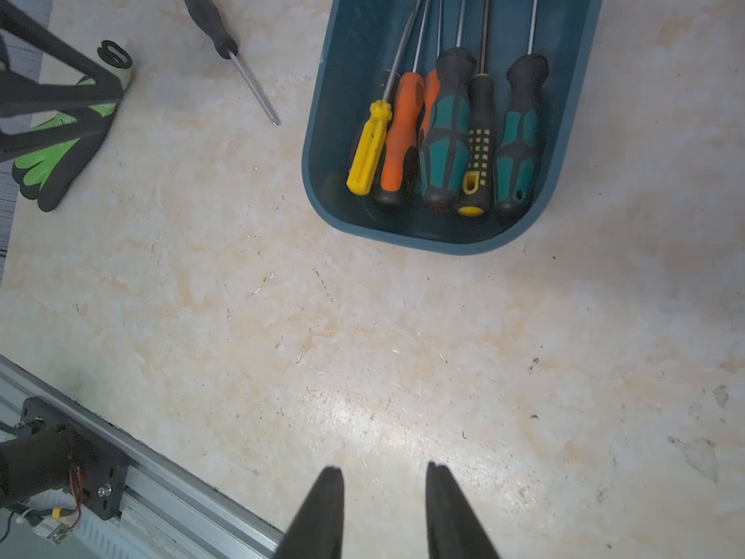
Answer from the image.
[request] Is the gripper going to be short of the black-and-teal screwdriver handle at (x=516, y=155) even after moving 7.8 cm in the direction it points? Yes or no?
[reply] yes
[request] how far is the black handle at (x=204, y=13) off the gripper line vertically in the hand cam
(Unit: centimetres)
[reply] 16.9 up
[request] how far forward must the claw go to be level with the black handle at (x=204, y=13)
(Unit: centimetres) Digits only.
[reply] 34.9
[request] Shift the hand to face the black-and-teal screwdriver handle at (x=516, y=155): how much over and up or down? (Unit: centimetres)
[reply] 8.3 right, 6.3 up
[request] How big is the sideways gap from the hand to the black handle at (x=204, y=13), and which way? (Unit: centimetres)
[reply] 18.8 left
